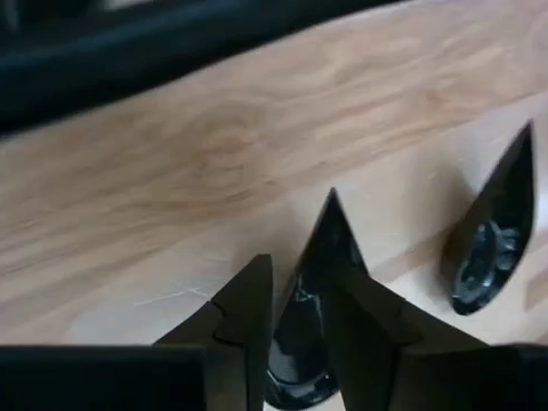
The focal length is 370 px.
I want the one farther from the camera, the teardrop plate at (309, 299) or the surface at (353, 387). The teardrop plate at (309, 299).
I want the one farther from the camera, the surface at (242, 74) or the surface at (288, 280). The surface at (288, 280).
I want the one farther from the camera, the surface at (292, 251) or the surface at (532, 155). The surface at (532, 155).
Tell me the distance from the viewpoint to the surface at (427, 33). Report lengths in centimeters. 12.2 centimetres.
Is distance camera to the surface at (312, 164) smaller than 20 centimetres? Yes.
